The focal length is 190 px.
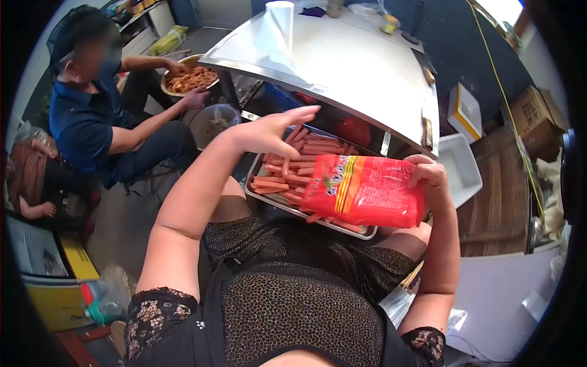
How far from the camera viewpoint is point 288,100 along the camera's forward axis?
887 mm

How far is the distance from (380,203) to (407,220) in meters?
0.062

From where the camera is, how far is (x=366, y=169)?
0.357 metres

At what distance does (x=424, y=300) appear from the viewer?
0.249m

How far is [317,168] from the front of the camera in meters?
0.464

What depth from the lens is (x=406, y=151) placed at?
0.797 metres

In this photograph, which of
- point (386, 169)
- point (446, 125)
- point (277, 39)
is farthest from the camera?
point (446, 125)

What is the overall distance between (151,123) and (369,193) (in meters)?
0.688

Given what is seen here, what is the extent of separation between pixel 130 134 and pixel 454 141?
1330 mm

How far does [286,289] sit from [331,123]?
767 mm

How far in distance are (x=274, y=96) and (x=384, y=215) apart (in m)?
0.862

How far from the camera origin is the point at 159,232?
22.9 cm

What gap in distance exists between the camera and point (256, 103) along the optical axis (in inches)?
42.43

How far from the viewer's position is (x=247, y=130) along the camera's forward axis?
28.7 centimetres

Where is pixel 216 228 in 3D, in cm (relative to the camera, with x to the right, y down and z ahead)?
(-17.8, 12.2, 41.1)

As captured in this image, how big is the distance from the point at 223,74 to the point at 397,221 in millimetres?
763

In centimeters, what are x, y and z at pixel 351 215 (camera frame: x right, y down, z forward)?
(11.2, 6.9, 32.9)

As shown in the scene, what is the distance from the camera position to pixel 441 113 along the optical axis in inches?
31.37

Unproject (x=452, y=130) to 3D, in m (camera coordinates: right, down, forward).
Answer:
(0.952, -0.278, 0.773)

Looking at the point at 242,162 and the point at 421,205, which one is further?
the point at 242,162

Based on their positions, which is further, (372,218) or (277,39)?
(277,39)

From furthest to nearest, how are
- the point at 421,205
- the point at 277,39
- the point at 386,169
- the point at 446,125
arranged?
the point at 446,125, the point at 277,39, the point at 386,169, the point at 421,205
